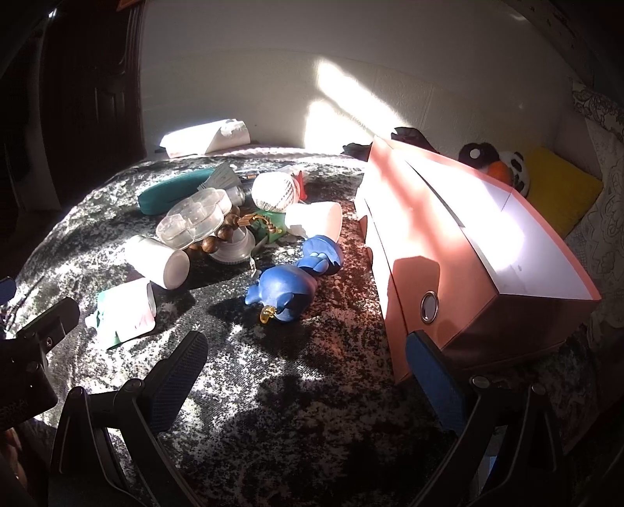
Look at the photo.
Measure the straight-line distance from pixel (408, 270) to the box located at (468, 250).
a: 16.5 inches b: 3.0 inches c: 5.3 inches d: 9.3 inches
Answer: b
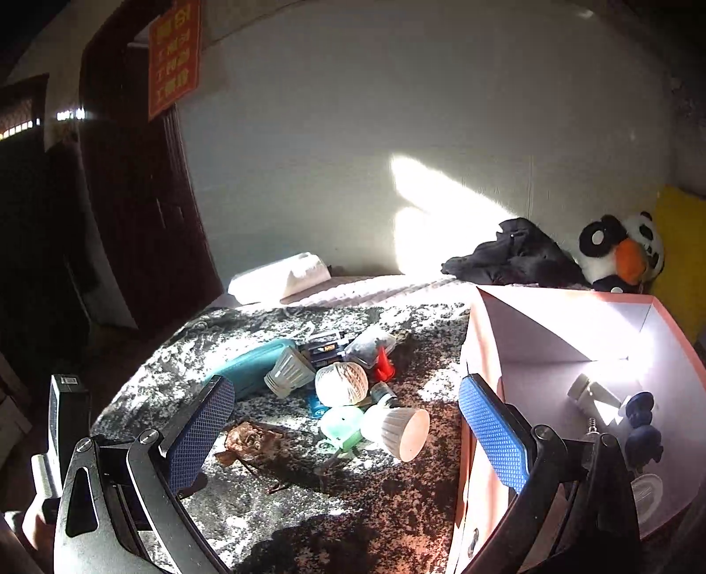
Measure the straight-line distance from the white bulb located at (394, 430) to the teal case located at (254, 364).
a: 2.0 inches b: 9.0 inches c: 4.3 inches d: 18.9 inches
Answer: b
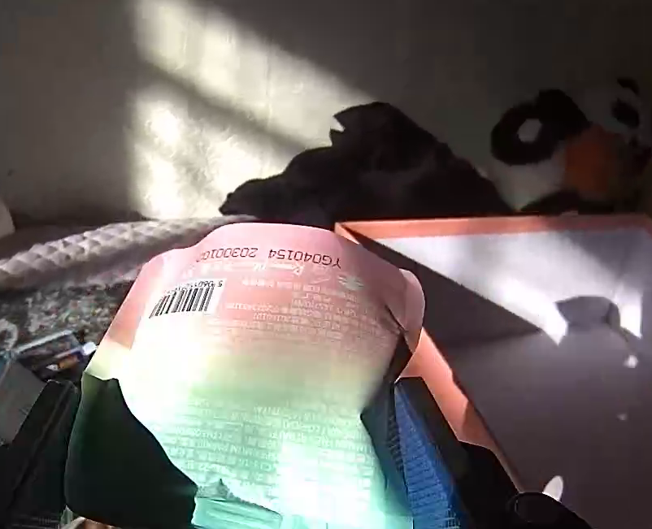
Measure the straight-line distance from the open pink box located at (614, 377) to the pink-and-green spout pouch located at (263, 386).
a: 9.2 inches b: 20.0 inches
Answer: b
